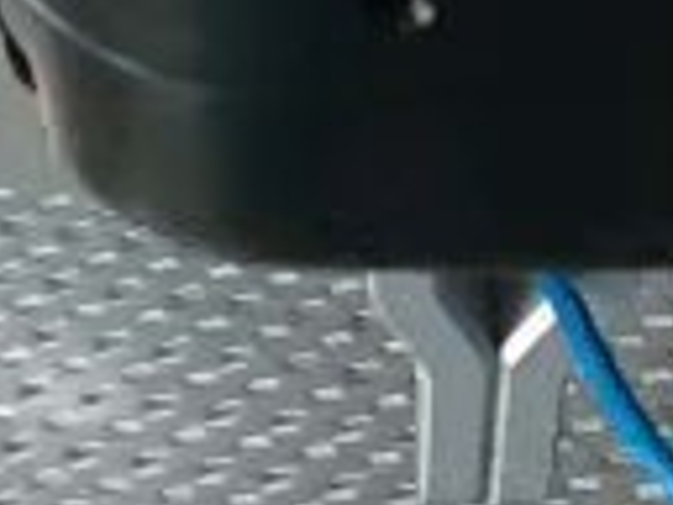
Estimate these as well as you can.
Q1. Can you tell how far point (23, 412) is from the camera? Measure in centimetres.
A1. 49.1 centimetres

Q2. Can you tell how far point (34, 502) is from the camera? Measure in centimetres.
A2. 47.4 centimetres

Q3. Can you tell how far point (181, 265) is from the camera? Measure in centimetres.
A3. 52.0 centimetres

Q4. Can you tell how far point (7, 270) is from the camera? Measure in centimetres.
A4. 52.1 centimetres

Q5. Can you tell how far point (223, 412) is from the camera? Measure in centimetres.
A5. 49.0 centimetres

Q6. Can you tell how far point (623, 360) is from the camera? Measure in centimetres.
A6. 49.5 centimetres

